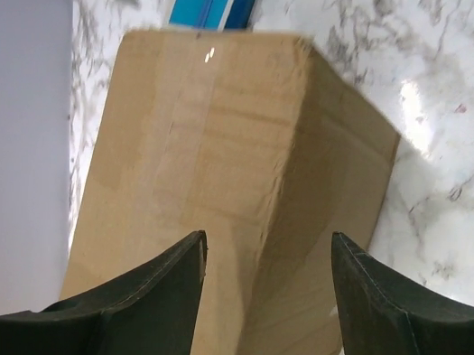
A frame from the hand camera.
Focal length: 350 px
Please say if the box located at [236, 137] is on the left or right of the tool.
left
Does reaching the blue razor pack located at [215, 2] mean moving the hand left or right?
left
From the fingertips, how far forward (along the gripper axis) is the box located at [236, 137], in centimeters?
4.8 centimeters
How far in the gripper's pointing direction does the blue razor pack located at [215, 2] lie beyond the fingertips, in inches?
13.9 inches
